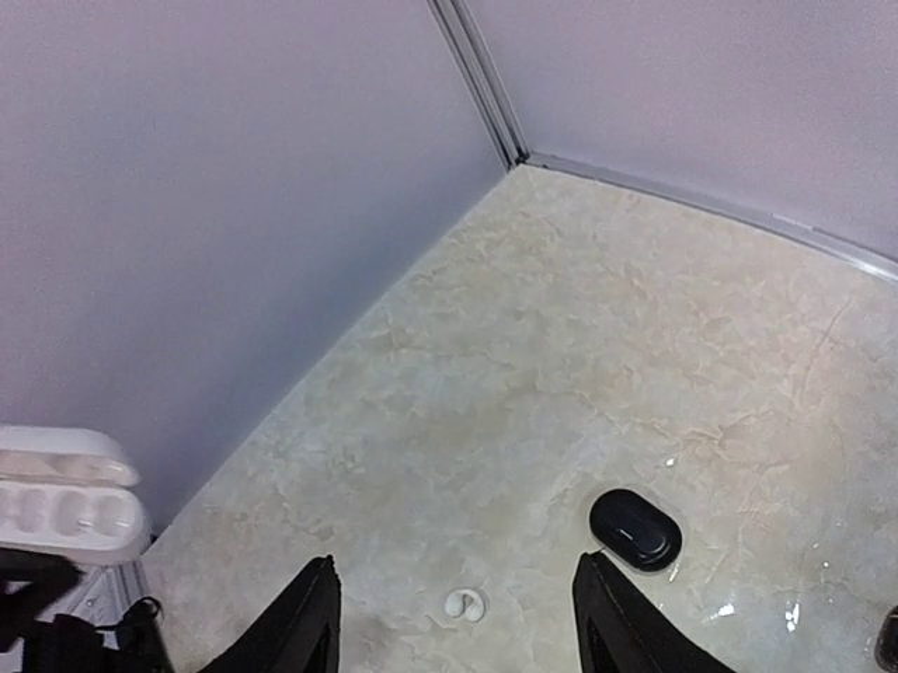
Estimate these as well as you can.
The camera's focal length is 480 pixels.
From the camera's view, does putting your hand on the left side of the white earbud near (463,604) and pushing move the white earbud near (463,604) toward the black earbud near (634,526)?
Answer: Yes.
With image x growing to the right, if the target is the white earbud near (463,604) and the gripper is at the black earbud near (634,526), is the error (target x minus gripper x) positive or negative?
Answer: Negative.
